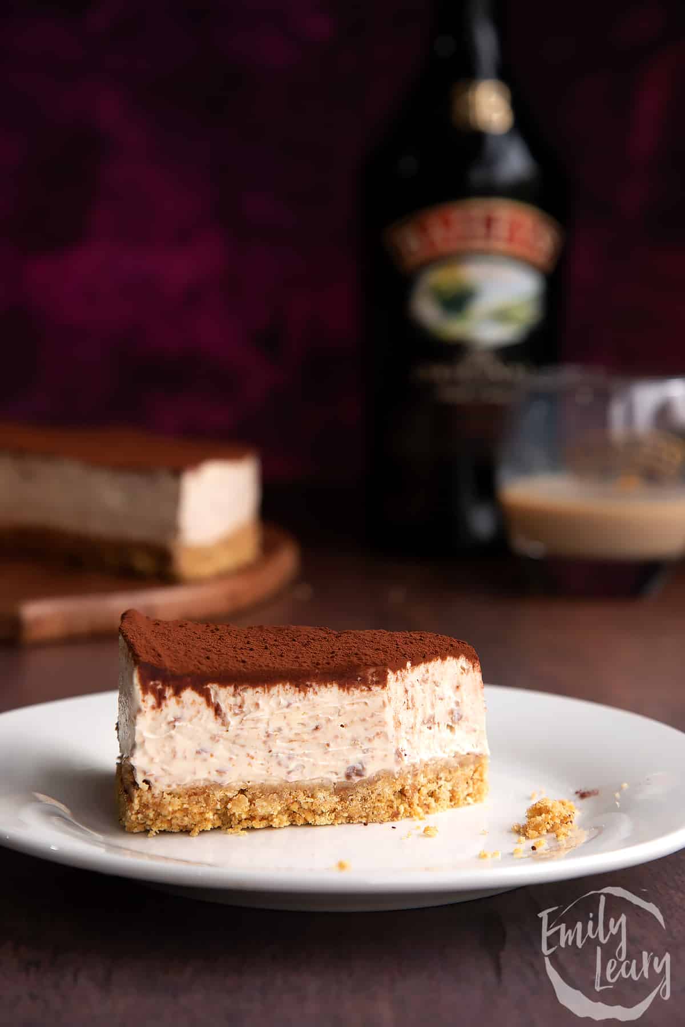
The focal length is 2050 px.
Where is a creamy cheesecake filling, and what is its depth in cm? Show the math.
Position in the image: (301, 727)
Edges: (119, 739), (483, 715)
Apparent size = sqrt((483 - 119)^2 + (739 - 715)^2) = 365 px
Actual size ≈ 9.5 cm
Distance from the camera = focal length * actual size / apparent size = 2050 * 9.5 / 365 = 53.4 cm
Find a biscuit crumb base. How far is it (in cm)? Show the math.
Position in the image: (301, 800)
Edges: (119, 812), (486, 788)
Apparent size = sqrt((486 - 119)^2 + (812 - 788)^2) = 368 px
Actual size ≈ 9.6 cm
Distance from the camera = focal length * actual size / apparent size = 2050 * 9.6 / 368 = 53.5 cm
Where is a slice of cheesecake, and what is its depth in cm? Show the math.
Position in the image: (293, 724)
Edges: (120, 724), (484, 727)
Apparent size = sqrt((484 - 120)^2 + (727 - 724)^2) = 364 px
Actual size ≈ 9.5 cm
Distance from the camera = focal length * actual size / apparent size = 2050 * 9.5 / 364 = 53.5 cm
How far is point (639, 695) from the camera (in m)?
0.70
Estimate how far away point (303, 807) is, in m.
0.53
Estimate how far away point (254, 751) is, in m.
0.53
